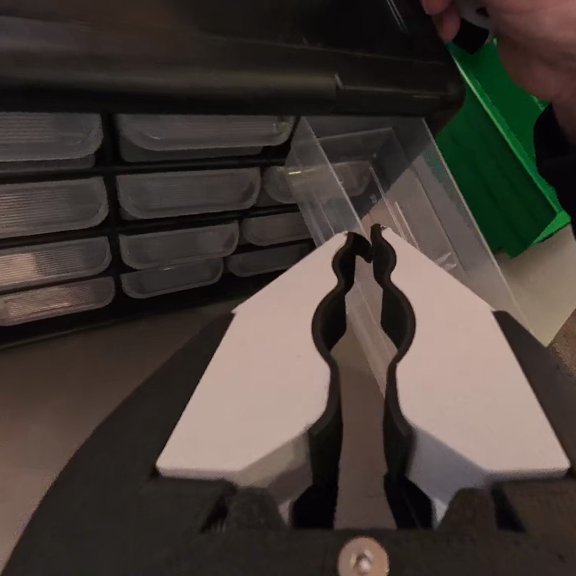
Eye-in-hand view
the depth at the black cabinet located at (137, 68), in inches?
4.5
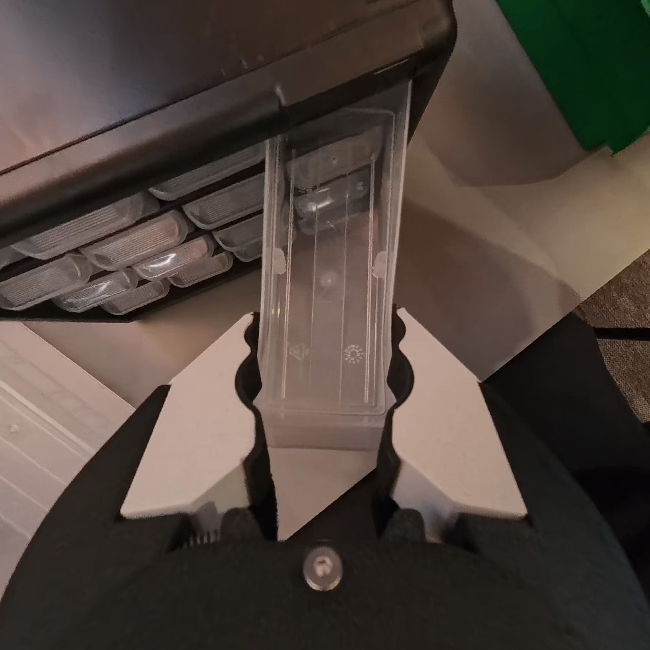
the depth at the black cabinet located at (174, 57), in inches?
4.3
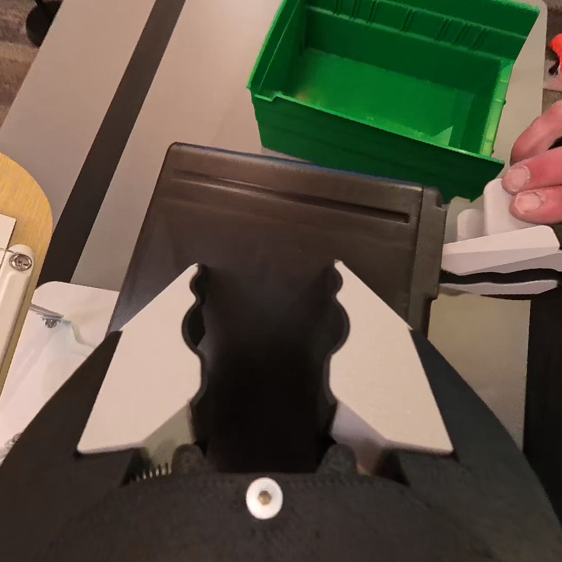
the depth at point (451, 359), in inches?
14.1
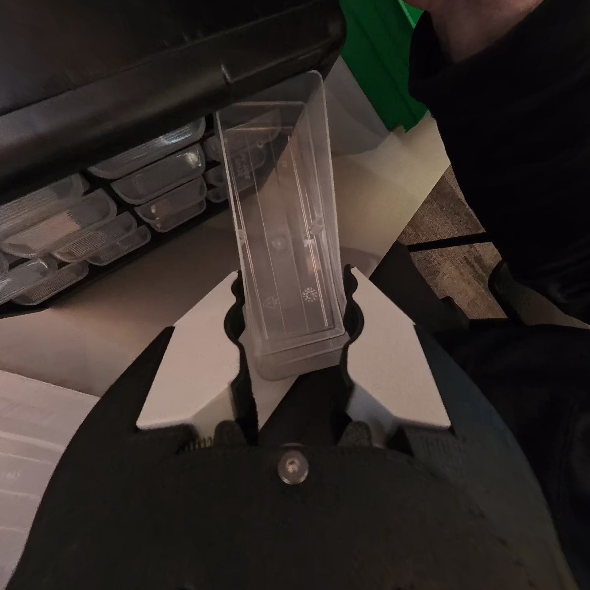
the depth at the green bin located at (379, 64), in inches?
12.1
